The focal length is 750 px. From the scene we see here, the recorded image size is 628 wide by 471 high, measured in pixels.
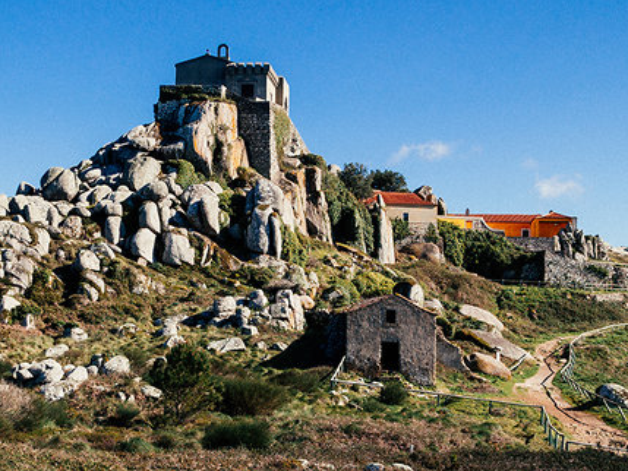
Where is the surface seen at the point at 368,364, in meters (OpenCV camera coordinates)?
(3.67, 9.44, 54.06)

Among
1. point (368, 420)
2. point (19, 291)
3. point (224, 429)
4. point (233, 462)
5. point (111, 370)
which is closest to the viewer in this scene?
point (233, 462)

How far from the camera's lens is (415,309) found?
54797 mm

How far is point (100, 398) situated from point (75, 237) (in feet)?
108

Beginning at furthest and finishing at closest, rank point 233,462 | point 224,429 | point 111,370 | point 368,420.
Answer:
point 111,370 > point 368,420 > point 224,429 > point 233,462

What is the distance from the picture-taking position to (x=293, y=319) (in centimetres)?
6581

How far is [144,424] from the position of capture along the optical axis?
130ft

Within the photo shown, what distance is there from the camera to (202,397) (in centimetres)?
4267

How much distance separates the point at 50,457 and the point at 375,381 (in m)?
29.4

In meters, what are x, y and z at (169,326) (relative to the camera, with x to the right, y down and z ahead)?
(-12.28, 7.79, 61.41)

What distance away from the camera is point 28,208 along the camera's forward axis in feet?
240

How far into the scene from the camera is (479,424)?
4337cm

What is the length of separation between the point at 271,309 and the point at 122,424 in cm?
2747

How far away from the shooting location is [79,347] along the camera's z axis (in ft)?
184

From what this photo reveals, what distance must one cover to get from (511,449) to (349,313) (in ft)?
67.9

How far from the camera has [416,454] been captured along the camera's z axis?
34297mm

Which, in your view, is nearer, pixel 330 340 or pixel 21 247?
pixel 330 340

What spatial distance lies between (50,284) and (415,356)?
1314 inches

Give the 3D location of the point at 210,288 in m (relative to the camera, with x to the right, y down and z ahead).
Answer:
(-10.30, 5.35, 71.91)

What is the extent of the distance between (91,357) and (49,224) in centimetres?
2482

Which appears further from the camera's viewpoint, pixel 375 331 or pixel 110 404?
pixel 375 331

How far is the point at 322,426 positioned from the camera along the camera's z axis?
39.7m

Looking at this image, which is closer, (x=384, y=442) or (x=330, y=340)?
(x=384, y=442)
